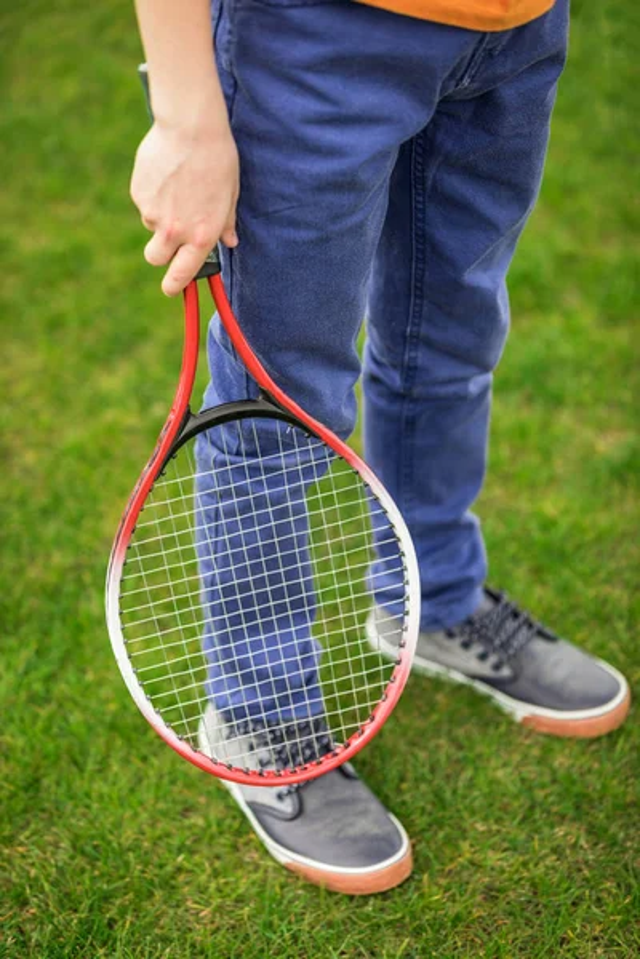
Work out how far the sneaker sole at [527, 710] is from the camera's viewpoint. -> ~57.1 inches
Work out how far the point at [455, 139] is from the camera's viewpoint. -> ~46.1 inches
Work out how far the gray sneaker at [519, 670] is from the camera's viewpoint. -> ~57.6 inches
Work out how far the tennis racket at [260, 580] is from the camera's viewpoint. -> ~49.2 inches
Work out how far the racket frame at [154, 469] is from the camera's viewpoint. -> ~46.0 inches
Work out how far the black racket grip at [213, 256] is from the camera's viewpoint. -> ~43.6 inches
